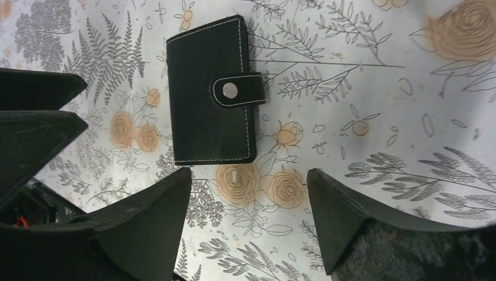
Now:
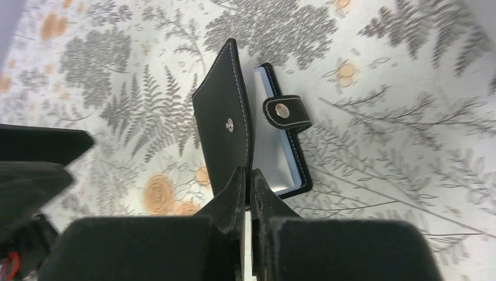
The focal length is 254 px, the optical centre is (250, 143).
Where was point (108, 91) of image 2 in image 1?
[61, 53]
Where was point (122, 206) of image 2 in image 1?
[96, 149]
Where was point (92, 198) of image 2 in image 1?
[72, 152]
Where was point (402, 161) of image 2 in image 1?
[296, 27]
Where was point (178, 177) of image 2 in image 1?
[133, 107]
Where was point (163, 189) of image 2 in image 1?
[124, 123]
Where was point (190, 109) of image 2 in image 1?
[131, 44]
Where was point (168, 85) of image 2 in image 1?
[109, 30]
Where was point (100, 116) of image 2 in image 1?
hidden
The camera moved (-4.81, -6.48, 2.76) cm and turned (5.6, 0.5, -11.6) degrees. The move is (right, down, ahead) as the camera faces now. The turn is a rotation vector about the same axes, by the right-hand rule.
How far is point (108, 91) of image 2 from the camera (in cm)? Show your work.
Same point in image 1: (61, 53)
Lens distortion: small
With the camera's turn undone = (61, 53) rotated by (-5.6, -0.5, 11.6) degrees = (83, 45)
Shift in y = 45 - 91 = -46 px
Pixels from centre = 45 - 143 = -98 px
Depth = (focal length * move down - pixels from centre * move ahead) / shift = (254 * (-6.48) - (-98) * 2.76) / (-46) = (-1645.92 - (-270.48)) / (-46) = -1375.44 / (-46) = 29.9 cm
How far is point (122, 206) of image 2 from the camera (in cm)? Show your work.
Same point in image 1: (96, 149)
Lens distortion: small
With the camera's turn undone = (96, 149) rotated by (-5.6, -0.5, 11.6) degrees = (92, 142)
Shift in y = 142 - 206 = -64 px
Pixels from centre = 142 - 143 = -1 px
Depth = (focal length * move down - pixels from centre * move ahead) / shift = (254 * (-6.48) - (-1) * 2.76) / (-64) = (-1645.92 - (-2.76)) / (-64) = -1643.16 / (-64) = 25.7 cm
